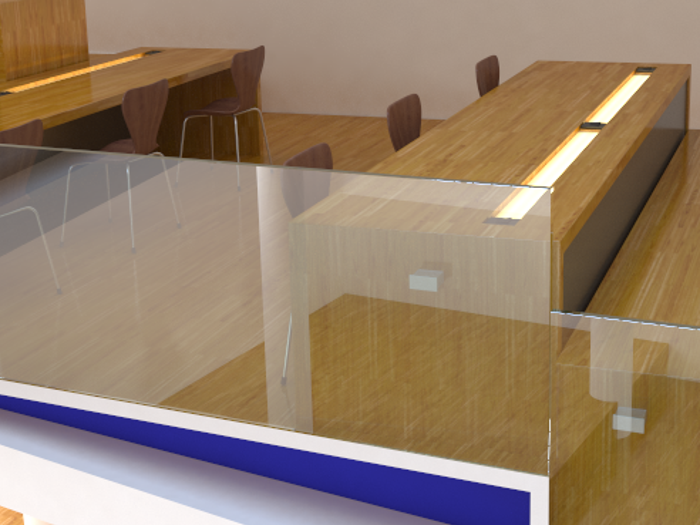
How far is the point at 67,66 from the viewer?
21.7ft

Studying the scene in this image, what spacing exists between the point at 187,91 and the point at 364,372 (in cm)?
410

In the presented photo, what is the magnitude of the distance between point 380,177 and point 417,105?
1734mm

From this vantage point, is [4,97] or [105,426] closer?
[105,426]

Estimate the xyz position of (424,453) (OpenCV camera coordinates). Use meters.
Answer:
(0.20, 0.52, 3.47)

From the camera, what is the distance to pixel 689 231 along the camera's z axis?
4.43m

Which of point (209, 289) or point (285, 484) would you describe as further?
point (285, 484)

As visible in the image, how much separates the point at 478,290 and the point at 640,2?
4.71 m

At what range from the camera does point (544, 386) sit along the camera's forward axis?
3.26m

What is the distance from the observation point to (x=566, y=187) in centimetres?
380

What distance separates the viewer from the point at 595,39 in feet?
25.0

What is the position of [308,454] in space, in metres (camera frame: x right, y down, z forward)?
(-0.13, 0.59, 3.93)

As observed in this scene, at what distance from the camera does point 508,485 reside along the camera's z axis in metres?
3.38

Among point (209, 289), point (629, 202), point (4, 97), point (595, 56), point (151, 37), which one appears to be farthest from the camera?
point (151, 37)

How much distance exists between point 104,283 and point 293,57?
4.80 m

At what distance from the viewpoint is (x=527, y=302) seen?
3.21 metres

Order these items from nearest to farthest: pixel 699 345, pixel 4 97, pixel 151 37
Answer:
pixel 699 345 < pixel 4 97 < pixel 151 37

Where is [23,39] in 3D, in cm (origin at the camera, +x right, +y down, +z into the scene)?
(-164, -112, 628)

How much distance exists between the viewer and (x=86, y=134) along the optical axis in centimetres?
679

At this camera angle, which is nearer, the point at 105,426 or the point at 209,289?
the point at 209,289

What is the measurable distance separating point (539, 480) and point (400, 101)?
192 centimetres

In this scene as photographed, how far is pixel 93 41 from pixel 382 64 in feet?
7.10

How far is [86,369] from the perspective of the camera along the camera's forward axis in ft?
12.8
